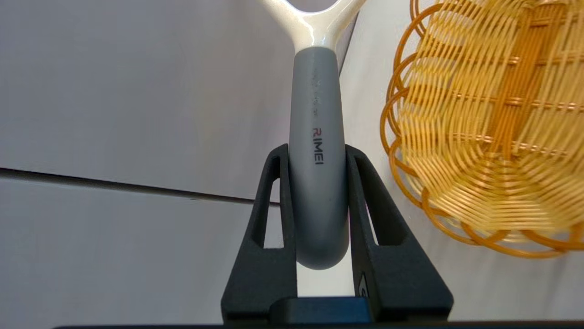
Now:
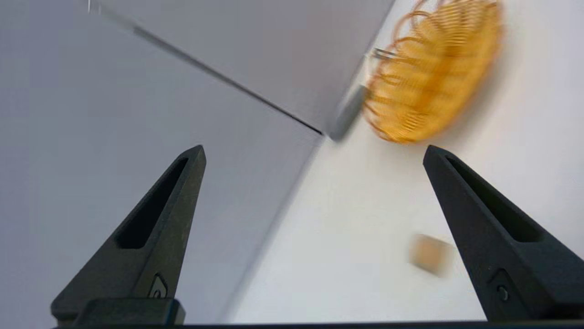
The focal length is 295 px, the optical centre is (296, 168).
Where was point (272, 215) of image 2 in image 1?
out of view
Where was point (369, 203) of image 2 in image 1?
out of view
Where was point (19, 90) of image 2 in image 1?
out of view
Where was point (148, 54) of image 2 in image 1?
out of view
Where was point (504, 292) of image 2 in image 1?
on the gripper
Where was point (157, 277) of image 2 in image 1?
on the gripper
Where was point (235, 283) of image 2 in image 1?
out of view
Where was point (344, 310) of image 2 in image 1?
out of view
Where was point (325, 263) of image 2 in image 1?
out of view
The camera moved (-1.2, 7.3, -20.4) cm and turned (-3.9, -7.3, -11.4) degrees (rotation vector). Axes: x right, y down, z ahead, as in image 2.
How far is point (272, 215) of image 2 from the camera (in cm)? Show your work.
Same point in image 1: out of view, so can't triangulate
Depth by eye ≈ 47.1 cm
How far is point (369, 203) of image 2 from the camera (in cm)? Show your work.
Same point in image 1: out of view, so can't triangulate
Depth by eye ≈ 38.0 cm
